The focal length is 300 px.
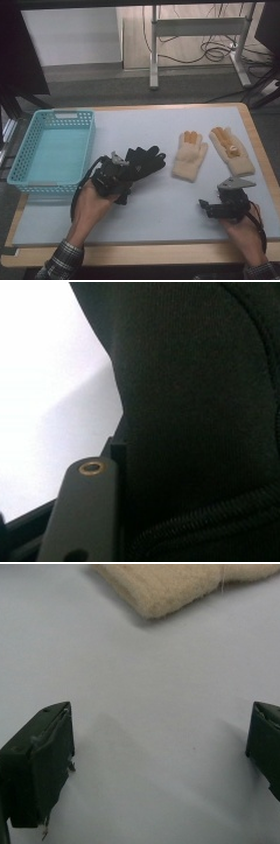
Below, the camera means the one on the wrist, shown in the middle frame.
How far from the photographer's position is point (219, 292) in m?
0.073

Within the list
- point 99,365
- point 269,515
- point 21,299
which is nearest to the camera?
point 269,515

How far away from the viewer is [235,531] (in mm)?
63

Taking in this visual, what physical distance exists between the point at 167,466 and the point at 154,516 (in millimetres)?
13

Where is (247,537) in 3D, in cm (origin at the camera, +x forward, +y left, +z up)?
(6.3, -2.3, -2.5)

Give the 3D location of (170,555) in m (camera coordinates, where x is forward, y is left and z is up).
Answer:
(0.067, -0.007, -0.030)

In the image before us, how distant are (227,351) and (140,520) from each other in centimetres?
4.7

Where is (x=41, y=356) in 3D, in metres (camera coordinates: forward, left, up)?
(0.188, 0.056, 0.038)

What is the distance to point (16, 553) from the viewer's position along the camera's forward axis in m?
0.068

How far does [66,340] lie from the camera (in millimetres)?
189

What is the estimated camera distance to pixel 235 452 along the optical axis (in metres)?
0.067

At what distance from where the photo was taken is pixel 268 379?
70 millimetres

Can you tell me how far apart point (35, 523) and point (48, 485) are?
0.089 m

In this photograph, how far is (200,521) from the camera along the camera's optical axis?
0.066 meters

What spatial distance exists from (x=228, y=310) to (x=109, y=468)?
0.162ft

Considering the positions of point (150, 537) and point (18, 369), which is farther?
point (18, 369)

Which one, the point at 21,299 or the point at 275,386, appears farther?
the point at 21,299

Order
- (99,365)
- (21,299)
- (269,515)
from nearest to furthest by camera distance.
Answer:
(269,515) → (99,365) → (21,299)

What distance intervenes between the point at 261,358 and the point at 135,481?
0.142 feet

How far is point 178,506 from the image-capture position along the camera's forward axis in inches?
2.86

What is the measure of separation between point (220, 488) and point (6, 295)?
0.197 meters

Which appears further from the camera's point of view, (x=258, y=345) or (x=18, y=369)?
(x=18, y=369)

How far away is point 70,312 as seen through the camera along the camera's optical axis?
0.642 ft
